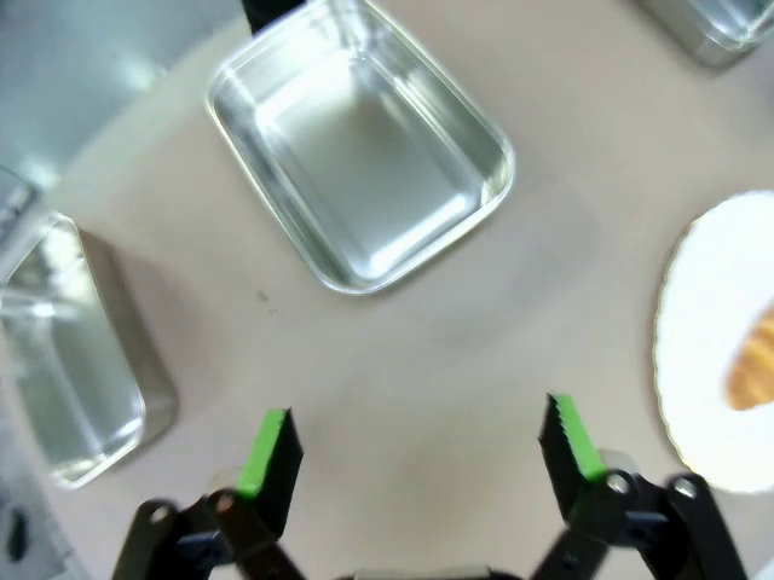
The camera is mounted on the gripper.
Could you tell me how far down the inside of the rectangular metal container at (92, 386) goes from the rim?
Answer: about 0.050 m
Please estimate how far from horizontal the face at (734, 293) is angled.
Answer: about 3 deg
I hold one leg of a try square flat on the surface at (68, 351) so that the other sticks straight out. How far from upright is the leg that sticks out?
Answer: about 3 deg
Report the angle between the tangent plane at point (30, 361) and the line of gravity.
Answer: about 5 deg
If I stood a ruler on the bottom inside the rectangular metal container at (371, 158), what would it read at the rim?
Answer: about 0.053 m
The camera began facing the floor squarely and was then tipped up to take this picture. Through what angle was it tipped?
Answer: about 10 deg
